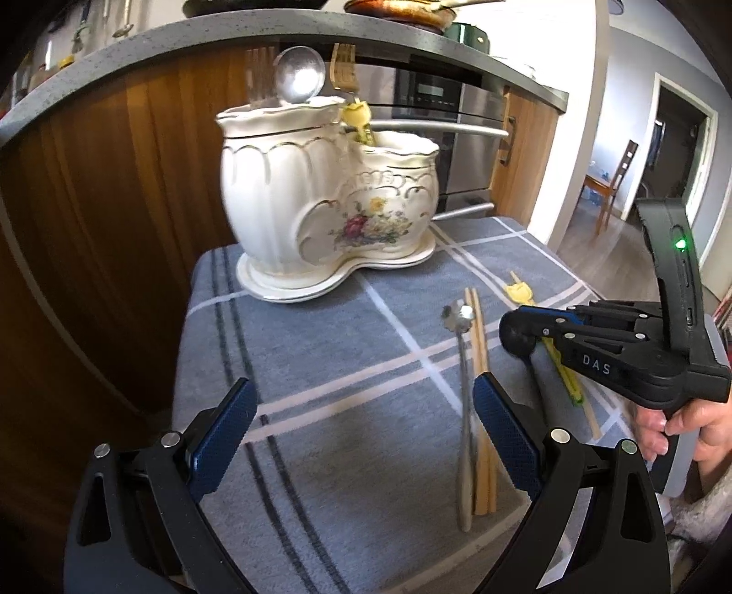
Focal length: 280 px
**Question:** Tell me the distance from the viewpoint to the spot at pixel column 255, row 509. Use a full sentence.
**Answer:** From the viewpoint of this photo, the spot at pixel column 255, row 509 is 11.3 cm away.

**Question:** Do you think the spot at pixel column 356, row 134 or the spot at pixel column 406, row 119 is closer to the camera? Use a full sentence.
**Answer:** Of the spot at pixel column 356, row 134 and the spot at pixel column 406, row 119, the camera is closer to the spot at pixel column 356, row 134.

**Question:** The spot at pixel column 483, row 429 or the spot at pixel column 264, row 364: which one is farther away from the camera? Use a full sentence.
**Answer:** Measured from the camera, the farther of the spot at pixel column 483, row 429 and the spot at pixel column 264, row 364 is the spot at pixel column 264, row 364.

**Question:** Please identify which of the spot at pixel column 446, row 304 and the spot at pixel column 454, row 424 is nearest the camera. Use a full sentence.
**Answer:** In the comparison between the spot at pixel column 446, row 304 and the spot at pixel column 454, row 424, the closer to the camera is the spot at pixel column 454, row 424.

